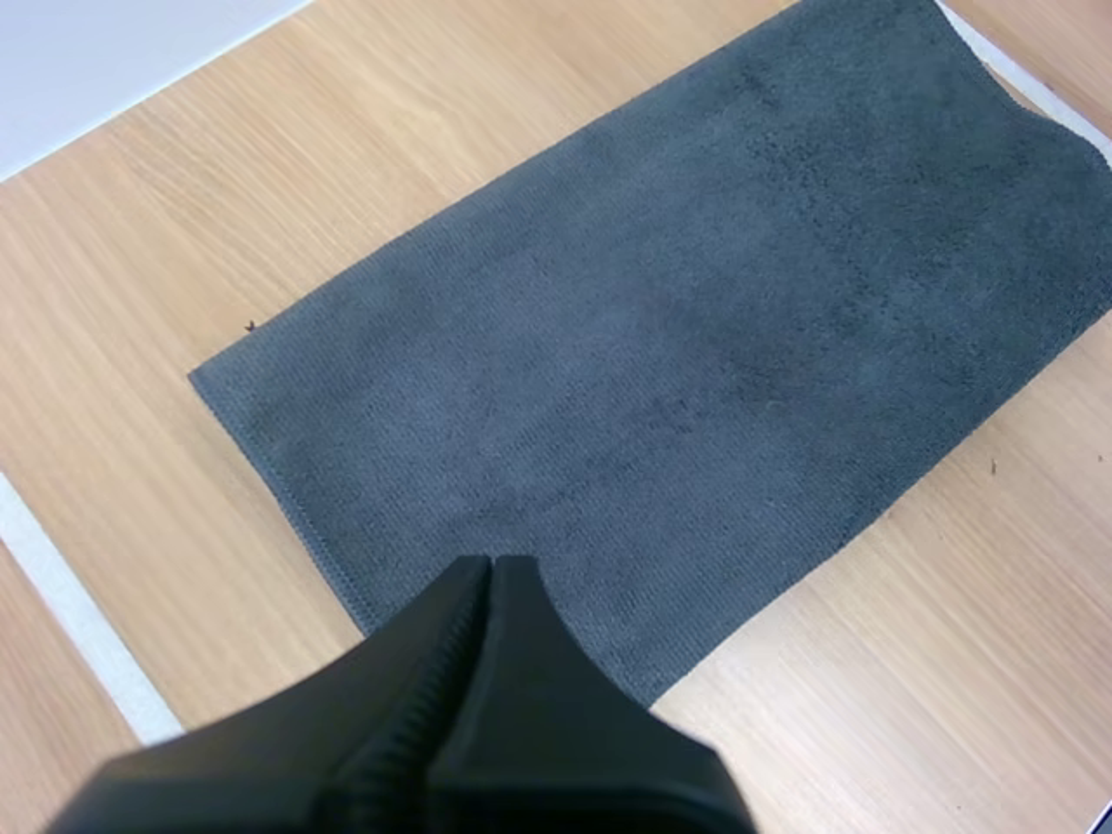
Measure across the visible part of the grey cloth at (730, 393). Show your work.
Physical size ≈ 19.6 cm
Edges: (559, 143), (837, 548)
Size in the image = √((837 − 559)² + (548 − 143)²) = 491 px
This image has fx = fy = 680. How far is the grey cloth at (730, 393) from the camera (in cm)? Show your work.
Distance from the camera = focal length × physical size ÷ size in the image = 680 × 19.6 ÷ 491 = 27.1 cm
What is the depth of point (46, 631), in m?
0.23
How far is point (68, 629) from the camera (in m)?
0.23
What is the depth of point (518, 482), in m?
0.25
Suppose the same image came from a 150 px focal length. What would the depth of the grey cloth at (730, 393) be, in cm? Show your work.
Distance from the camera = focal length × physical size ÷ size in the image = 150 × 19.6 ÷ 491 = 6.0 cm
